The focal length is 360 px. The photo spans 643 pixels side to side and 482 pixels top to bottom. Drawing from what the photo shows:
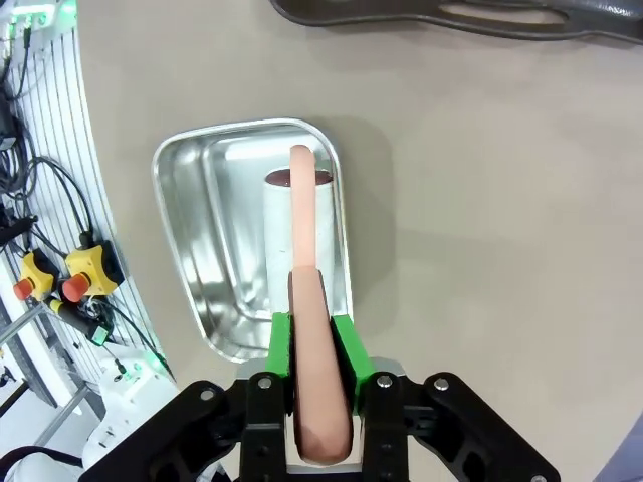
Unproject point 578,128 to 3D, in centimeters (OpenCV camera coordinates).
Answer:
(17.4, -8.1, 19.6)

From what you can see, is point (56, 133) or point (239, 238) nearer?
point (239, 238)

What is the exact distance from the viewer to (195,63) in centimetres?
23.9

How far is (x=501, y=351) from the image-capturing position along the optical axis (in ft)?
0.943

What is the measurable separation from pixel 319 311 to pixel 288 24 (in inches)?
7.50

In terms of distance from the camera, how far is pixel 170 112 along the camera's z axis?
26.1cm

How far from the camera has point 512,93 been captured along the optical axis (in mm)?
200

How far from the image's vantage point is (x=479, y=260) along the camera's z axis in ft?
0.841

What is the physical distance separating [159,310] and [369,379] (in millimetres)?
319

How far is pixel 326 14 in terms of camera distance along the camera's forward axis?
187 mm

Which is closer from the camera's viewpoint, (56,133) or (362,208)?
(362,208)

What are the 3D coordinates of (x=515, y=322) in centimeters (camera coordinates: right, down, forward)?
(16.1, 6.5, 27.2)

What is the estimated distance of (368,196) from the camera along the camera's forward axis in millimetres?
256

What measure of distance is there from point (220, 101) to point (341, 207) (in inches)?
5.10

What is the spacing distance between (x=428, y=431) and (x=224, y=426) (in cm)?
6.3

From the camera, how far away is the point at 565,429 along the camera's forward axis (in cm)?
31.5

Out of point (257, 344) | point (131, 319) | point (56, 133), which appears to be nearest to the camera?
point (257, 344)

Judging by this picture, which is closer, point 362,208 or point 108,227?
point 362,208

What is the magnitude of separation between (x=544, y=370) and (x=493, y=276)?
0.408ft

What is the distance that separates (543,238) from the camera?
0.777 ft

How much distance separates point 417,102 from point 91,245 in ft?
1.818

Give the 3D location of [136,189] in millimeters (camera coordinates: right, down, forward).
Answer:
(-173, -52, 300)

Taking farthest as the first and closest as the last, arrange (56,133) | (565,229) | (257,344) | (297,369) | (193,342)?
(56,133) > (193,342) > (257,344) > (565,229) > (297,369)
